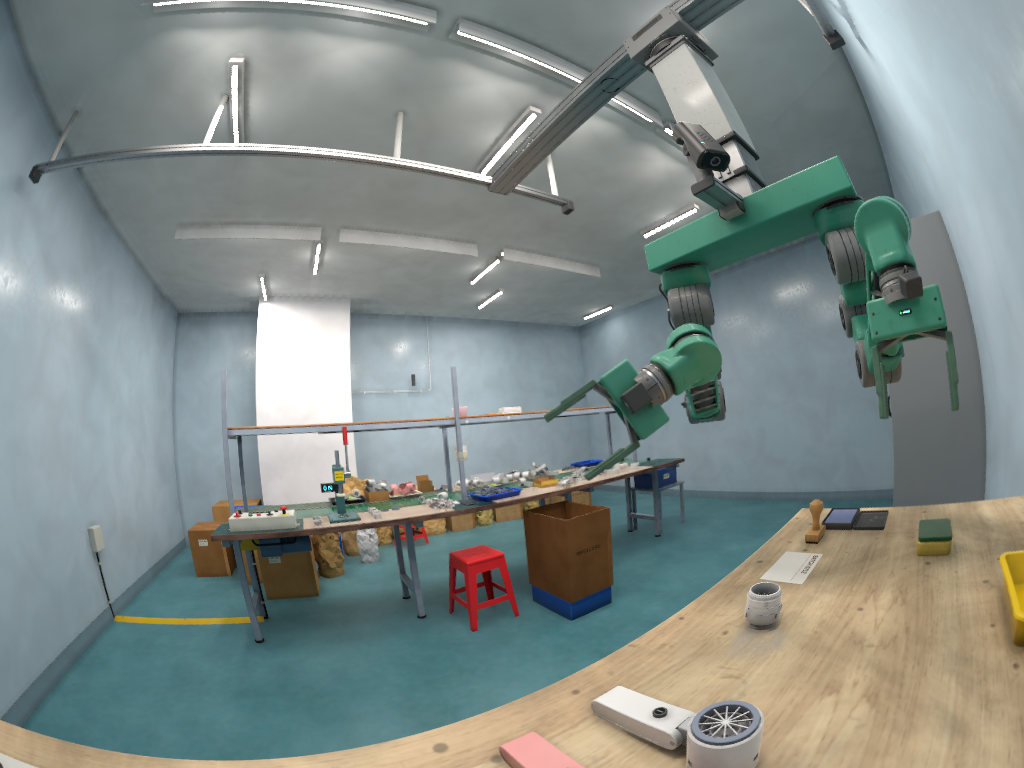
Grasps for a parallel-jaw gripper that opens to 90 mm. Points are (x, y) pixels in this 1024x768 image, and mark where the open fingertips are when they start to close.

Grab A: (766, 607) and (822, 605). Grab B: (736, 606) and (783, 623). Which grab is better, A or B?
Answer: B

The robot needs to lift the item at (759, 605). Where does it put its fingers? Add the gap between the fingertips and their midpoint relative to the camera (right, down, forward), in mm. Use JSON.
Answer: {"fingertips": [[739, 615], [786, 614]], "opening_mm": 62, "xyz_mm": [304, 281, 341]}

